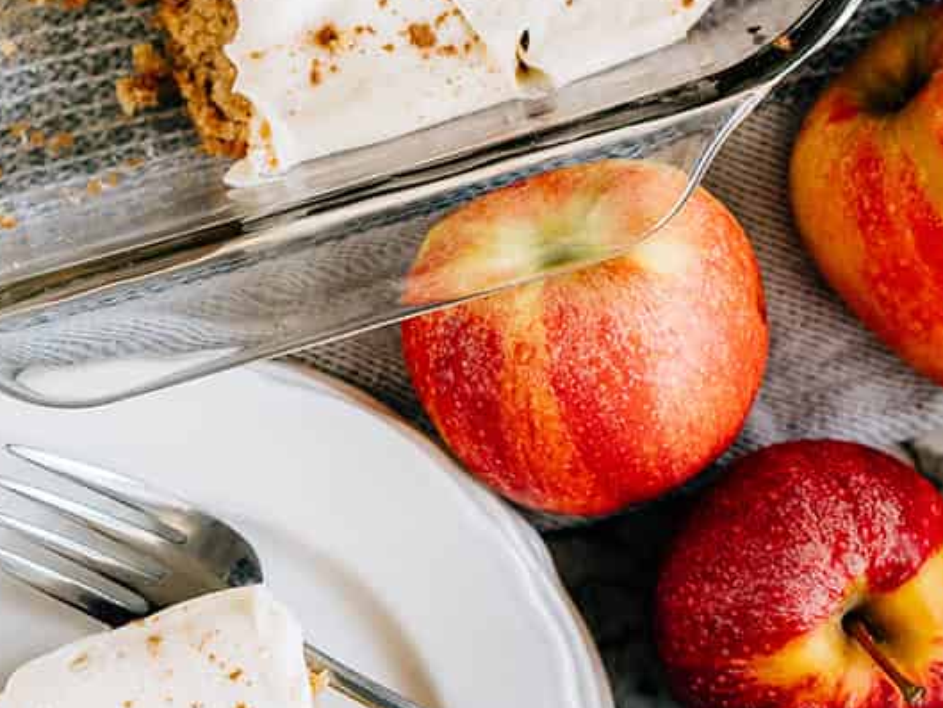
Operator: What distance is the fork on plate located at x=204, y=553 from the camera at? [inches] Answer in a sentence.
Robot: In this image, the depth of the fork on plate located at x=204, y=553 is roughly 22.4 in.
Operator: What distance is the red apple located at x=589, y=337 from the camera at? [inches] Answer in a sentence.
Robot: In this image, the depth of the red apple located at x=589, y=337 is roughly 21.6 in.
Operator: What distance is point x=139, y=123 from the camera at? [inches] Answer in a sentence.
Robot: In this image, the depth of point x=139, y=123 is roughly 22.1 in.
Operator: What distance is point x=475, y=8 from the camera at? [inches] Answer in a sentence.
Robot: In this image, the depth of point x=475, y=8 is roughly 20.3 in.
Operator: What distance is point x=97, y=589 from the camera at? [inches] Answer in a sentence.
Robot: In this image, the depth of point x=97, y=589 is roughly 22.4 in.
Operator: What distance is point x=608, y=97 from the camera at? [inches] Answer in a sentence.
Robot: In this image, the depth of point x=608, y=97 is roughly 20.6 in.
